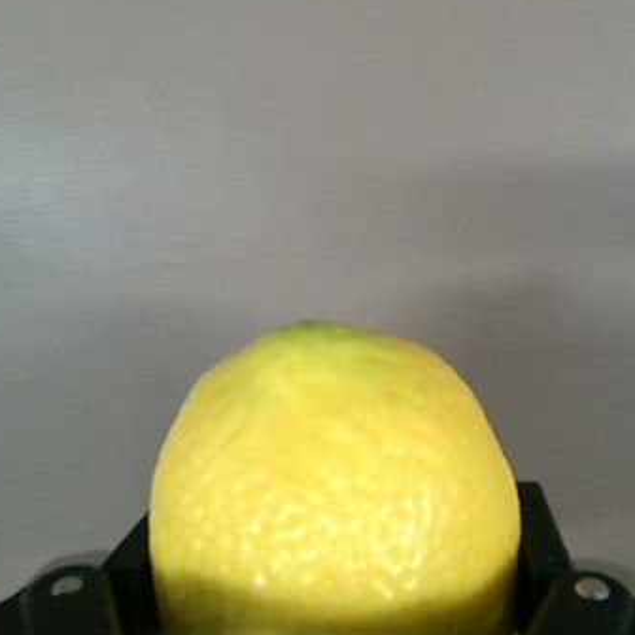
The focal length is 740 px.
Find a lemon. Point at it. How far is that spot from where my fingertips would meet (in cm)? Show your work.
Where the fingertips would meet: pixel (356, 532), depth: about 16.4 cm
Lemon: pixel (335, 497), depth: about 10.4 cm
Ahead = object depth - fingertip depth = 10.4 - 16.4 = -6.0 cm
Right of the fingertips: about 0.1 cm
Down from the fingertips: about -2.8 cm
Straight-line distance = sqrt(ahead^2 + right^2 + down^2) = sqrt((-6.0)^2 + 0.1^2 + (-2.8)^2) = 6.6 cm
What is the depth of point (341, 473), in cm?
10.6
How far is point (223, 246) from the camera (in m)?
0.222
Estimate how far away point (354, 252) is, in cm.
22.4
